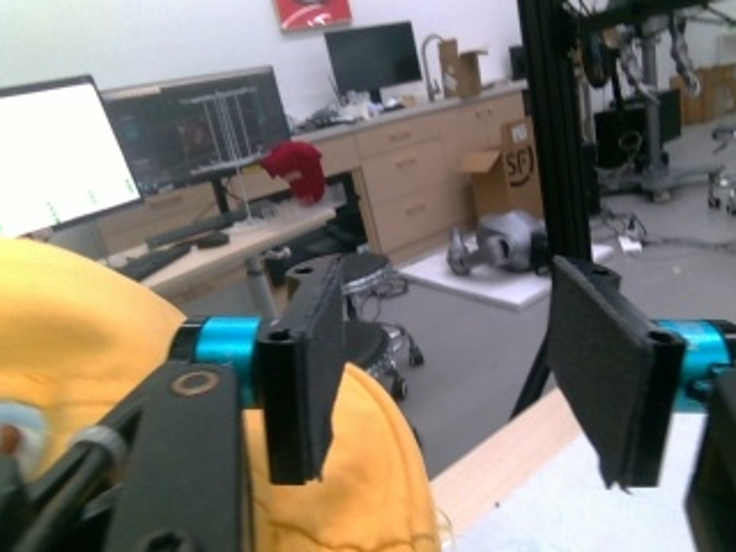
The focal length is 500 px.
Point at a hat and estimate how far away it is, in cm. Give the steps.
Position in the image: (290, 164)
Opposite edges: (276, 147), (323, 188)
Span in pixels = sqrt((323 - 276)^2 + (188 - 147)^2) = 62 px
Real span ≈ 18.2 cm
Distance from the camera = focal length * real span / span in pixels = 500 * 18.2 / 62 = 146.8 cm
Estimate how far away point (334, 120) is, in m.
2.703
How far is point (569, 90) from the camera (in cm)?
113.8
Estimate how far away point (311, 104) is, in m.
3.086
